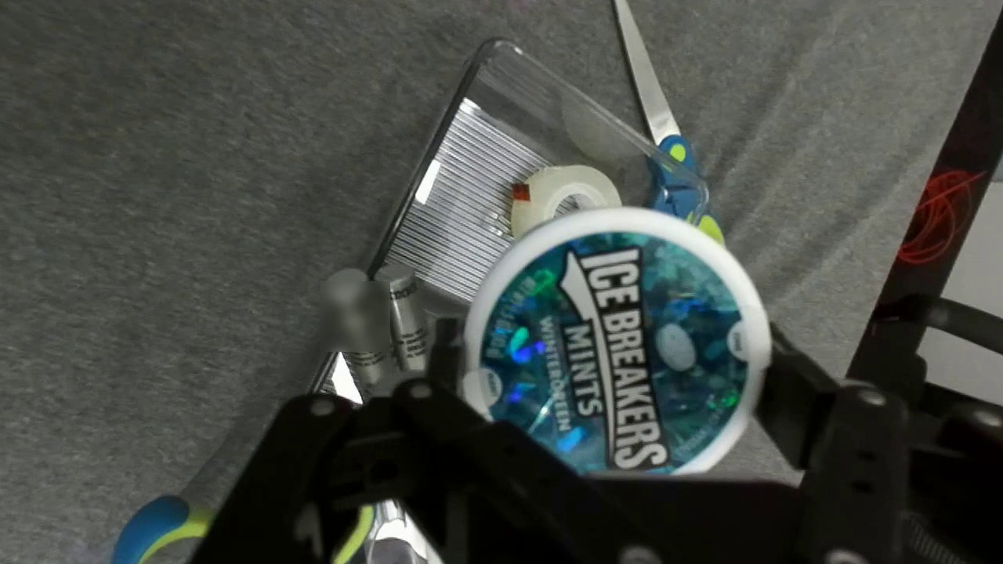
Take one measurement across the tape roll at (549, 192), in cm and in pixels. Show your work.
Real size ≈ 4.8 cm
Edge pixels: (511, 209), (608, 178)
Size in the image = sqrt((608 - 511)^2 + (209 - 178)^2) = 102 px
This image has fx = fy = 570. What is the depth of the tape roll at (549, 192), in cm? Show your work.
Depth = focal length * real size / size in the image = 570 * 4.8 / 102 = 26.8 cm
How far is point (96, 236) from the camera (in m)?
0.223
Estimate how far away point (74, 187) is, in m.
0.217
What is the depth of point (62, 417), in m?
0.229
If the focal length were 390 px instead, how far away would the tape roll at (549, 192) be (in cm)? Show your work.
Depth = focal length * real size / size in the image = 390 * 4.8 / 102 = 18.4 cm
